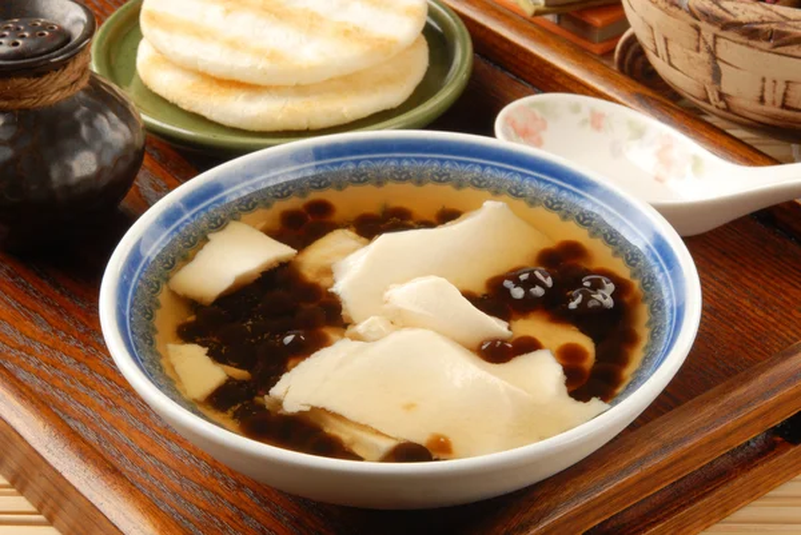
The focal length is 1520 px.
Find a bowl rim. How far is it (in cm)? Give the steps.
Position in the image: (371, 467)
Endpoints: (104, 328), (697, 328)
Apparent size = 697 - 104 = 593 px
Actual size ≈ 14.3 cm
Depth = focal length * actual size / apparent size = 1520 * 14.3 / 593 = 36.7 cm
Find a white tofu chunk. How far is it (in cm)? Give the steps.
Position in the image: (427, 395)
Endpoints: (286, 374), (601, 411)
Apparent size = sqrt((601 - 286)^2 + (411 - 374)^2) = 317 px
Actual size ≈ 8.1 cm
Depth = focal length * actual size / apparent size = 1520 * 8.1 / 317 = 38.8 cm
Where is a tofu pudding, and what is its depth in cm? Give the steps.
Position in the image: (401, 328)
Endpoints: (160, 328), (645, 332)
Apparent size = sqrt((645 - 160)^2 + (332 - 328)^2) = 485 px
Actual size ≈ 13.3 cm
Depth = focal length * actual size / apparent size = 1520 * 13.3 / 485 = 41.7 cm
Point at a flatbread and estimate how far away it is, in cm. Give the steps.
Position in the image: (283, 96)
Endpoints: (150, 88), (411, 91)
Apparent size = sqrt((411 - 150)^2 + (91 - 88)^2) = 261 px
Actual size ≈ 9.1 cm
Depth = focal length * actual size / apparent size = 1520 * 9.1 / 261 = 53.0 cm
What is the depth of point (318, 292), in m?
0.434
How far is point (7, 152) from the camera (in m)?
0.463
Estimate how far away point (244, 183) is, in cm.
44.9
